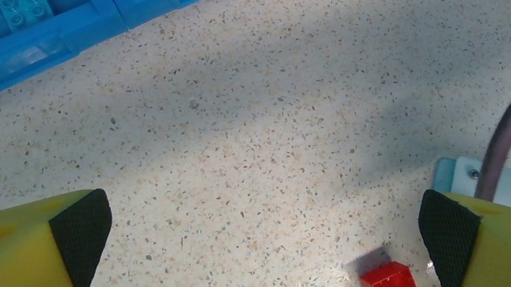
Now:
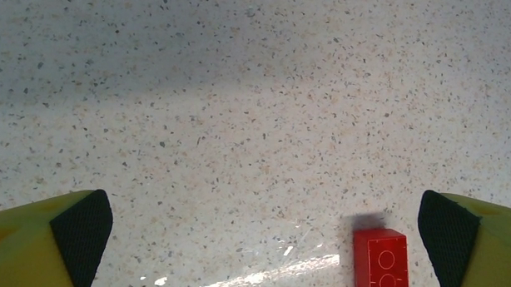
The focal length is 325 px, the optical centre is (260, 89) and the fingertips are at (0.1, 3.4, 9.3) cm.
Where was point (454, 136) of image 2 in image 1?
[424, 146]
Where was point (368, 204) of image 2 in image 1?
[364, 243]
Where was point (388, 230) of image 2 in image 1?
[392, 263]
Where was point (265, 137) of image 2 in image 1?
[244, 215]
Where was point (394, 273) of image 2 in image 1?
out of view
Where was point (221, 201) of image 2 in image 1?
out of view
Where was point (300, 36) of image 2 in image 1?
[246, 108]
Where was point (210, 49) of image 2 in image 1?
[167, 151]
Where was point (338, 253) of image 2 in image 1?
out of view
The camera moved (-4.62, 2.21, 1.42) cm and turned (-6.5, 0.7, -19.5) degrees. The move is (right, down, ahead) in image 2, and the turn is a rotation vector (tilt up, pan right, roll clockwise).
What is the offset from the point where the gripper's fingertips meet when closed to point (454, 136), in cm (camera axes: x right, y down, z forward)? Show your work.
Match in image 1: (424, 146)
Lens distortion: small
Without the rotation = (424, 146) rotated by (6.5, -0.7, 19.5) degrees = (394, 158)
Disparity in x = 394 - 454 = -60 px
Pixels from centre = 394 - 260 = 134 px
Depth = (focal length * move right - pixels from centre * move ahead) / disparity = (325 * (-4.62) - 134 * 1.42) / (-60) = (-1501.5 - 190.28) / (-60) = -1691.78 / (-60) = 28.2 cm
Right of the camera ≈ 17.1 cm
Down from the camera ≈ 4.1 cm
Offset = (right, down, depth) - fingertips = (17.1, 4.1, 28.2) - (0.1, 3.4, 9.3) = (17.0, 0.7, 18.9) cm
Would the fingertips close on that exact spot? no
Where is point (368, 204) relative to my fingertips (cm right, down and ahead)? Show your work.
Match in image 1: (364, 243)
Lens distortion: small
Without the rotation = (364, 243) rotated by (6.5, -0.7, 19.5) degrees = (306, 224)
Disparity in x = 306 - 368 = -62 px
Pixels from centre = 306 - 260 = 46 px
Depth = (focal length * move right - pixels from centre * move ahead) / disparity = (325 * (-4.62) - 46 * 1.42) / (-62) = (-1501.5 - 65.32) / (-62) = -1566.82 / (-62) = 25.3 cm
Right of the camera = (x - centre x) * depth / focal length = (368 - 260) * 25.3 / 325 = 8.4 cm
Down from the camera = (y - centre y) * depth / focal length = (204 - 89) * 25.3 / 325 = 9.0 cm
Offset = (right, down, depth) - fingertips = (8.4, 9.0, 25.3) - (0.1, 3.4, 9.3) = (8.3, 5.6, 16.0) cm
Would the fingertips close on that exact spot? no
